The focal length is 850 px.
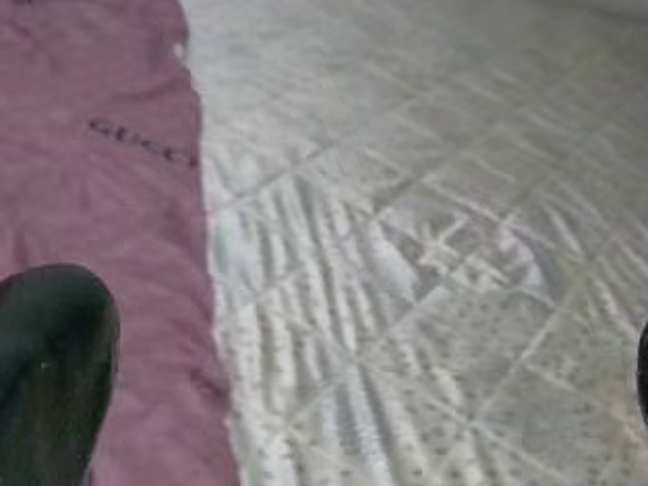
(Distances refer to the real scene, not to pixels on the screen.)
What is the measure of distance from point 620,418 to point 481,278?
0.562ft

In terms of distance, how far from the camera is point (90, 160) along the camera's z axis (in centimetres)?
68.3

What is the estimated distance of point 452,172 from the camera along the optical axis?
0.88 m

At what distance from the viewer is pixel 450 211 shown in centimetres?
81.9

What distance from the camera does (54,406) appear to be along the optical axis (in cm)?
8.0

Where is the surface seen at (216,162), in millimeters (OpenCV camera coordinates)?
(-98, -73, 775)

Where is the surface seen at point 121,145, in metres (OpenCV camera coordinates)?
(-0.171, -0.082, 0.716)

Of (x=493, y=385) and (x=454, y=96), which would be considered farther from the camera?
(x=454, y=96)

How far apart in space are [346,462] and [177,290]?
167mm

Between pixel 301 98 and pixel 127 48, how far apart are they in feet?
0.63

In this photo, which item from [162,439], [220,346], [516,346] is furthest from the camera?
[516,346]

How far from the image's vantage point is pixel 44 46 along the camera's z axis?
805mm

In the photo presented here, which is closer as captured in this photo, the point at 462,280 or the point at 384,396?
the point at 384,396

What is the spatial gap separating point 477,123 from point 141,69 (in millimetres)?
402

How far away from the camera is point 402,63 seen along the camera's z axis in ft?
3.54

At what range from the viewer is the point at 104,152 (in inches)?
27.47

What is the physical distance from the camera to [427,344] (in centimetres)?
64.8

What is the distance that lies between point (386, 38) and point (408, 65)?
74mm

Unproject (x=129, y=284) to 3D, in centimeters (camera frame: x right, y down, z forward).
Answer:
(-13.1, 2.9, 56.8)

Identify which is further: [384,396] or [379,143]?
[379,143]

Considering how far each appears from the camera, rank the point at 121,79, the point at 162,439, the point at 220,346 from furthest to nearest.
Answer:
1. the point at 121,79
2. the point at 220,346
3. the point at 162,439

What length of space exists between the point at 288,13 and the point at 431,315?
0.58 metres

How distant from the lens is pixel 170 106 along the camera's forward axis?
2.602 ft
